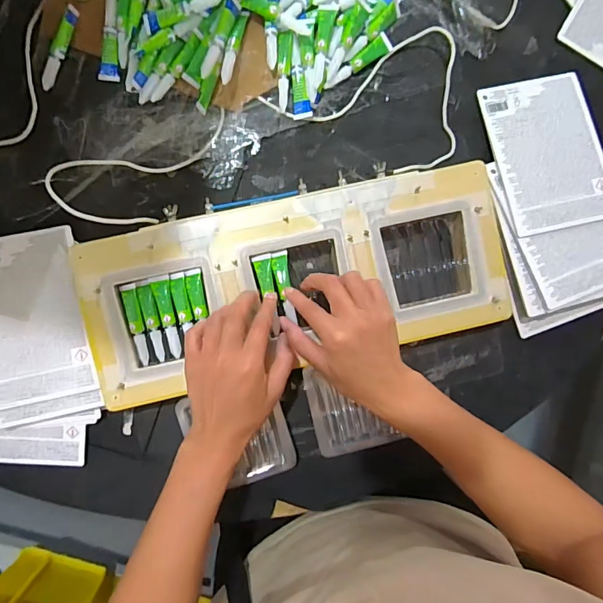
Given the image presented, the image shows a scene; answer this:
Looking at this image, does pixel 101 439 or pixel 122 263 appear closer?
pixel 122 263

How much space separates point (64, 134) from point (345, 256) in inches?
12.43

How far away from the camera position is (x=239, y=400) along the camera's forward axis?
1.215ft

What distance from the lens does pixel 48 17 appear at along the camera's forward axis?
43.2 centimetres

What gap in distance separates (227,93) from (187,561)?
439 millimetres

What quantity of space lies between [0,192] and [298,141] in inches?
12.46

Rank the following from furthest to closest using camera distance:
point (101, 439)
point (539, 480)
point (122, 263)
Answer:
point (101, 439), point (122, 263), point (539, 480)

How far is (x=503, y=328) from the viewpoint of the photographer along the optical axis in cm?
49.7

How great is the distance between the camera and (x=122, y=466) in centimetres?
47.0

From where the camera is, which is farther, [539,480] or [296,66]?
[296,66]

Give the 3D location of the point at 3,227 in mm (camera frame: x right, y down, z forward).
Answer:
(-313, -78, 454)

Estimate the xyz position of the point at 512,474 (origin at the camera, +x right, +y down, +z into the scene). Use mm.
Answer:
(178, 145, 363)

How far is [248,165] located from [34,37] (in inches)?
9.61

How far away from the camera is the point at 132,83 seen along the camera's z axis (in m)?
0.434

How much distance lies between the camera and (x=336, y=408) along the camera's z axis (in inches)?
18.72

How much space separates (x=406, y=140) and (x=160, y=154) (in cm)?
26.5

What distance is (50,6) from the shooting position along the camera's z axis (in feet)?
1.417

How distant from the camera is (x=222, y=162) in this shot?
17.99 inches

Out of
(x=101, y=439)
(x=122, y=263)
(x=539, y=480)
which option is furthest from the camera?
(x=101, y=439)

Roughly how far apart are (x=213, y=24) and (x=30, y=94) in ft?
0.647

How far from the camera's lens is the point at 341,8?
44.2 cm

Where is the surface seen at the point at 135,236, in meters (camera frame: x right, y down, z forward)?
(-0.162, -0.063, 0.420)
